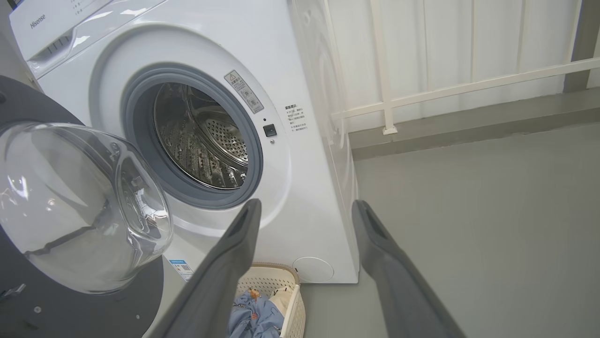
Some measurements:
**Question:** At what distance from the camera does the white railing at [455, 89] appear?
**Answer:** It's 44.1 inches away.

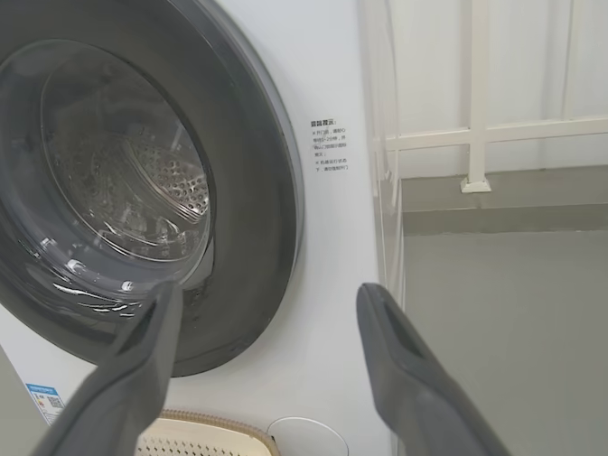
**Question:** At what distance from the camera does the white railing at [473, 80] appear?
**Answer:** It's 48.0 inches away.

